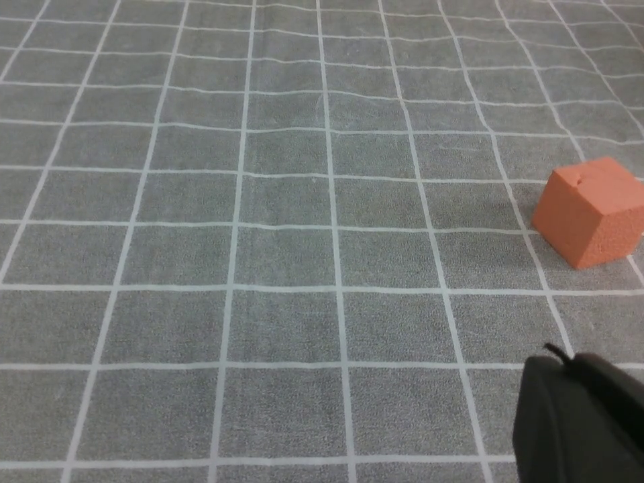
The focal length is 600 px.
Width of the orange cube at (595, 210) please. 5.5 centimeters
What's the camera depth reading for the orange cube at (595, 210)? 26.6 centimeters
